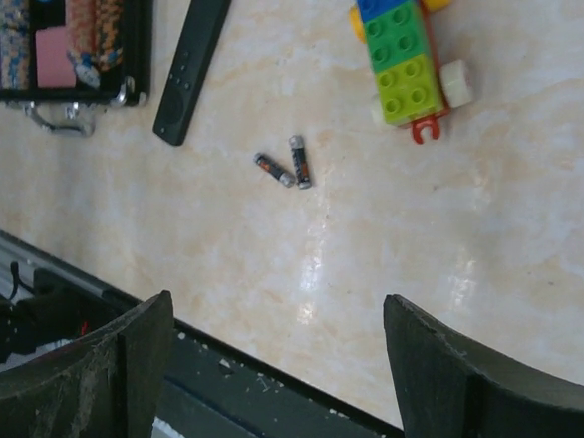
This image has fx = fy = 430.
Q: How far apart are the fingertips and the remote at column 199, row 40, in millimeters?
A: About 320mm
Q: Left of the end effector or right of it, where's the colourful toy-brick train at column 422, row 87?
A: Right
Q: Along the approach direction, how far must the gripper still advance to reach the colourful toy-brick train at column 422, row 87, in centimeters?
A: About 14.9cm
